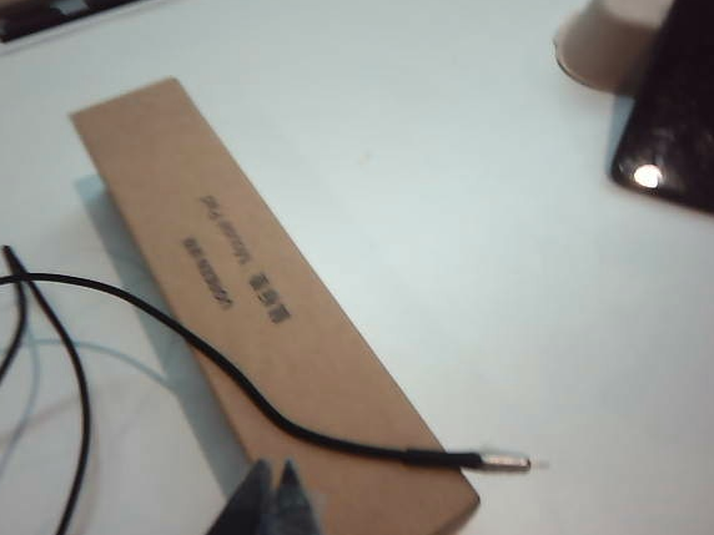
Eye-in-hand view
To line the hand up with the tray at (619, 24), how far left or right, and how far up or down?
right 0.220 m, then up 0.025 m
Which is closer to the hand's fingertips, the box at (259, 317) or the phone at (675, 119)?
the box
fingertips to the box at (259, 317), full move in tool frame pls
left 0.024 m, then down 0.065 m, then forward 0.140 m
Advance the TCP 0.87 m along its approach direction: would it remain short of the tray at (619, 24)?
nope
